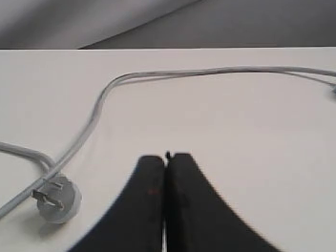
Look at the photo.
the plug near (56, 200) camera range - 377 mm
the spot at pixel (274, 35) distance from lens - 1105 mm
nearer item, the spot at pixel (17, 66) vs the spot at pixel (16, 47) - The spot at pixel (17, 66)
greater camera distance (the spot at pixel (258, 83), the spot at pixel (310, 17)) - The spot at pixel (310, 17)
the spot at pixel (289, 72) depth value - 658 mm
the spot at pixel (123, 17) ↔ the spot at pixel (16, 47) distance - 239 mm
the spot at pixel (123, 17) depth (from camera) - 1005 mm
